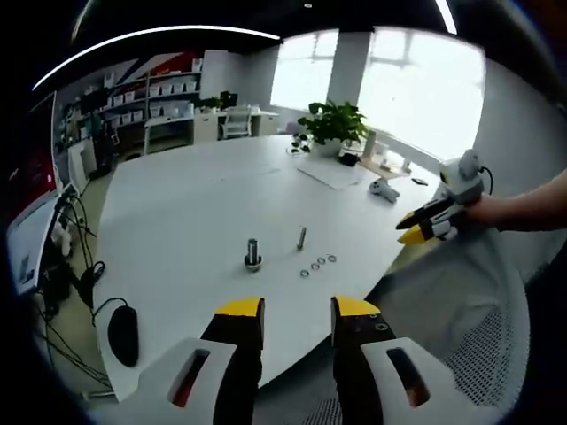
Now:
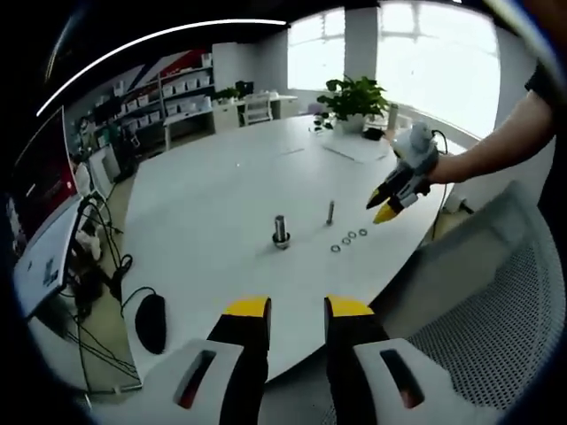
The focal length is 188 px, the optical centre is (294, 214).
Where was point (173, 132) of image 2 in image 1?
[152, 134]
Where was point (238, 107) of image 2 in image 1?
[219, 118]
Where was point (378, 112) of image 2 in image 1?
[356, 138]
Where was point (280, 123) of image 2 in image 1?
[258, 140]
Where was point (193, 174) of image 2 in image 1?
[169, 184]
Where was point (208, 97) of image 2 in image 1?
[192, 104]
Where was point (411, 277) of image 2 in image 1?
[378, 302]
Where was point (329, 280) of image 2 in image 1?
[298, 303]
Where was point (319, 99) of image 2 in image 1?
[300, 121]
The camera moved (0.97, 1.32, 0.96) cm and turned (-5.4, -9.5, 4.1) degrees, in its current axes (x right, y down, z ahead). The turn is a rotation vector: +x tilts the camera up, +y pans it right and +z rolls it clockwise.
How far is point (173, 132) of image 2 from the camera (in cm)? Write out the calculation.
Match in image 1: (152, 134)
Lens distortion: too large to triangulate
Estimated depth ≈ 395.0 cm
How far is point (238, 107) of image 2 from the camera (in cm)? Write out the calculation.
Match in image 1: (219, 118)
Lens distortion: too large to triangulate
Estimated depth ≈ 287.3 cm
